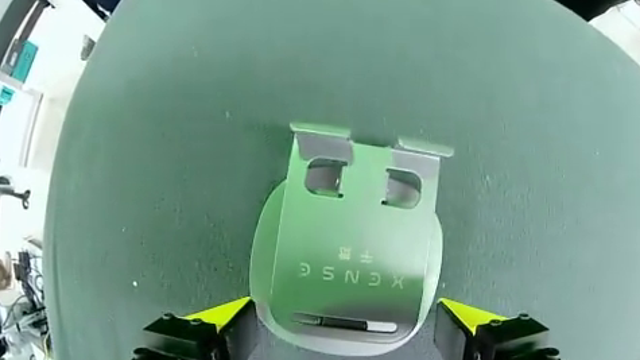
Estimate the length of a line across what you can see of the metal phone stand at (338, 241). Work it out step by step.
Physical size ≈ 8.4 cm
Opposite edges: (256, 227), (441, 259)
Size in the image = √((441 - 256)² + (259 - 227)²) = 188 px
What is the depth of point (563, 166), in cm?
13.2
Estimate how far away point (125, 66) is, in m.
0.12
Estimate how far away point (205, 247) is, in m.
0.12
